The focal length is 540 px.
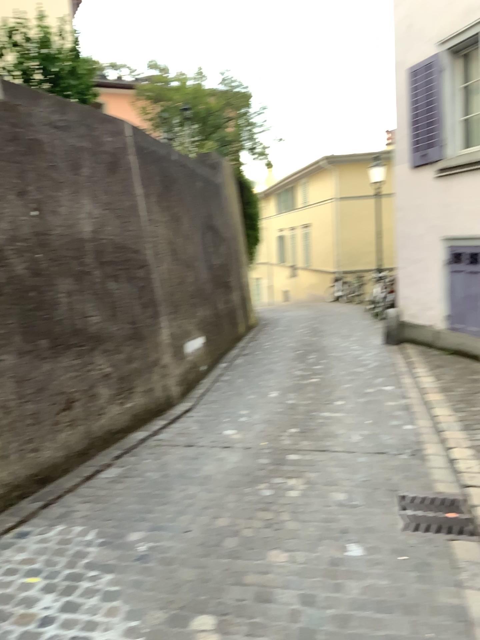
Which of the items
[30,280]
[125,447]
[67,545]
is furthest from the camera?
[125,447]

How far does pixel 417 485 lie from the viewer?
11.0ft

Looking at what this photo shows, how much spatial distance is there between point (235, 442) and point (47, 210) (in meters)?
2.24

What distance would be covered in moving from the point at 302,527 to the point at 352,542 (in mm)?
288

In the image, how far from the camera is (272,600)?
228 cm

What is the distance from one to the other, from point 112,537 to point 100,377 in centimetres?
161

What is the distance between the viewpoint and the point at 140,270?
4984 millimetres

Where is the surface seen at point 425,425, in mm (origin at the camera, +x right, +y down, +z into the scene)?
(1541, 895, 4492)

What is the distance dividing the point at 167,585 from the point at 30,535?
3.12ft

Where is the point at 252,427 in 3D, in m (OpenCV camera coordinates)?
(0.10, 0.94, 4.60)

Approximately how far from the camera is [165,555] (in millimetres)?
2648

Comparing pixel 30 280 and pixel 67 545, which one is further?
pixel 30 280

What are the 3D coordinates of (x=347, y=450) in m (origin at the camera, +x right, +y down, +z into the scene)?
(0.79, 0.98, 3.99)

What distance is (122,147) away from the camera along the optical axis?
16.1ft

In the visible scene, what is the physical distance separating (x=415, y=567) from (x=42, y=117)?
372 cm

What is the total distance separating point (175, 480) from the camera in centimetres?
356

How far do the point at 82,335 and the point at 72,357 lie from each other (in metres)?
0.22

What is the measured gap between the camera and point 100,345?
14.0ft

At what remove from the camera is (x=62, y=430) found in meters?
3.74

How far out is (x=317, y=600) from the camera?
2.27m

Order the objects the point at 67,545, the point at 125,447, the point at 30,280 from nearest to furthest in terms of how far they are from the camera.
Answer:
the point at 67,545
the point at 30,280
the point at 125,447

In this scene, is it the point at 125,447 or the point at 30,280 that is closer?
the point at 30,280
